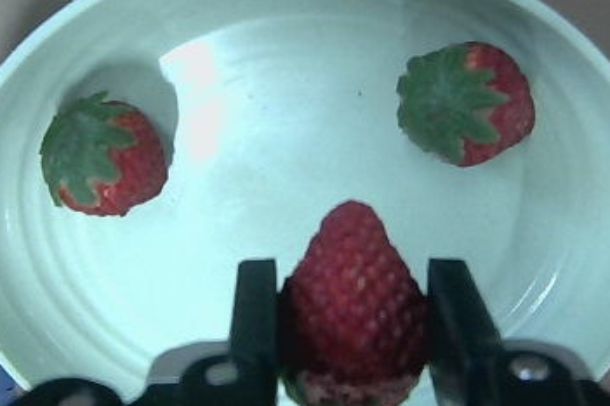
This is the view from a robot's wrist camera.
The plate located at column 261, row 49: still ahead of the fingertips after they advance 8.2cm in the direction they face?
No.
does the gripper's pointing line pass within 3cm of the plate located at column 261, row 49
No.
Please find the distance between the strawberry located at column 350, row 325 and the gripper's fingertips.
About 15mm.
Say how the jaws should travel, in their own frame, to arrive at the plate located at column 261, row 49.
Left: 22mm, up: 42mm and forward: 60mm.
